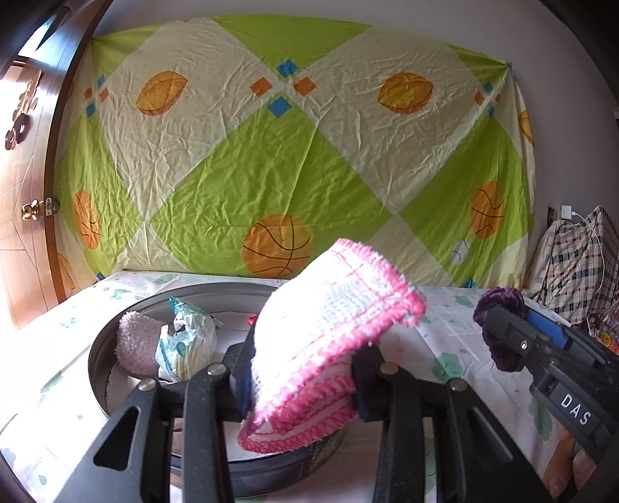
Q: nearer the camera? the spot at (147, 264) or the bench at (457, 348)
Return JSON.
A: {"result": "bench at (457, 348)"}
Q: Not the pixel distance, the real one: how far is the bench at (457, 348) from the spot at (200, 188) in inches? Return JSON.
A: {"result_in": 21.4}
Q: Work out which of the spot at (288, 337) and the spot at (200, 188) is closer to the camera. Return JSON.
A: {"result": "spot at (288, 337)"}
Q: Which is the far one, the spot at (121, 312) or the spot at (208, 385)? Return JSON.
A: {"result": "spot at (121, 312)"}
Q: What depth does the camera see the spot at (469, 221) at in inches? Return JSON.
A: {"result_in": 19.0}
